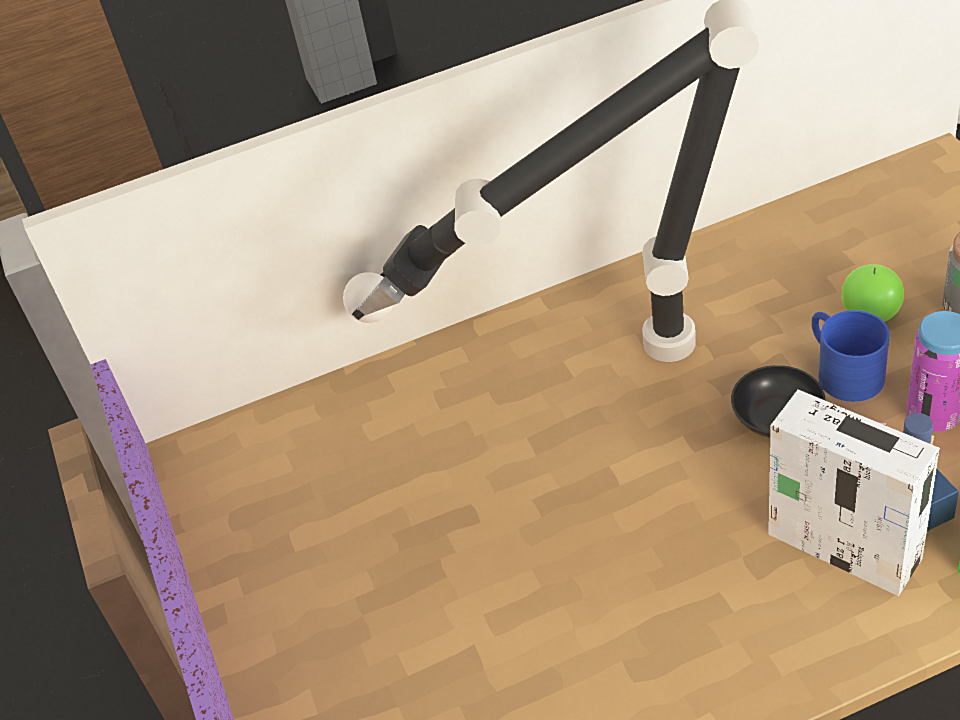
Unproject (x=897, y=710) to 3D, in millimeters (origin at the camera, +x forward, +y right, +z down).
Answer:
(2432, 724, 608)

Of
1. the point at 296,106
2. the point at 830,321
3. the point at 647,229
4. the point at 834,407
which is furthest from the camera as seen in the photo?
the point at 296,106

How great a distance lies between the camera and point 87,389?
214.2 centimetres

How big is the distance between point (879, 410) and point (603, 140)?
51.7 centimetres

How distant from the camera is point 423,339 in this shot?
6.486ft

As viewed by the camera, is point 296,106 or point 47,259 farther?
point 296,106

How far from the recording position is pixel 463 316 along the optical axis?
1988 mm

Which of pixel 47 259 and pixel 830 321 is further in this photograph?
pixel 830 321

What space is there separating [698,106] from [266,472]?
2.391 ft

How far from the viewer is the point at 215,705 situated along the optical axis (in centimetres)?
144.0

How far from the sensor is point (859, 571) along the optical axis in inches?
63.06

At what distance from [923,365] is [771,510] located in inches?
10.07

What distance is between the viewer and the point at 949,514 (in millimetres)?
1637

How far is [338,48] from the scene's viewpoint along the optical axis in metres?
3.832

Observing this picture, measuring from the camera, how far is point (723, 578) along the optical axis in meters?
1.635

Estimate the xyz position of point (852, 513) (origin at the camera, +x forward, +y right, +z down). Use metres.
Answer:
(1.538, 0.409, 0.168)

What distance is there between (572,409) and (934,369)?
1.509ft
